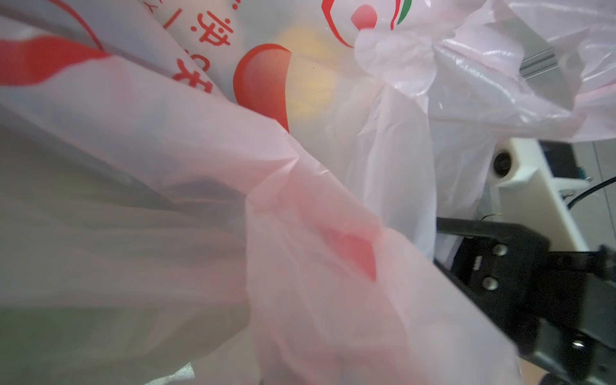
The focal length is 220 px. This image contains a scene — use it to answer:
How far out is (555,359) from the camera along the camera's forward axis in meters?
0.101

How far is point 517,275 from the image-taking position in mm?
125

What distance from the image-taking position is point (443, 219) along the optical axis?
14.7 centimetres

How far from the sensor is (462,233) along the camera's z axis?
141mm

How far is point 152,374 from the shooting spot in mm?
133

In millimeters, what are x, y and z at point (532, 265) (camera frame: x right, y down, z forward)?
(131, 45, 125)

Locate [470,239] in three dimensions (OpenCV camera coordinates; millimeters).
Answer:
(113, 36, 149)

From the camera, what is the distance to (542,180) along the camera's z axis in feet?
0.456

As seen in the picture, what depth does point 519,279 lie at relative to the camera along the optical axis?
124 mm

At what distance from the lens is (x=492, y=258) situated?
0.133 metres

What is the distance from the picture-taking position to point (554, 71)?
0.552 metres

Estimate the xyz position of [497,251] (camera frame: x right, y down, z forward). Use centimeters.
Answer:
(11.7, 3.9, 13.3)
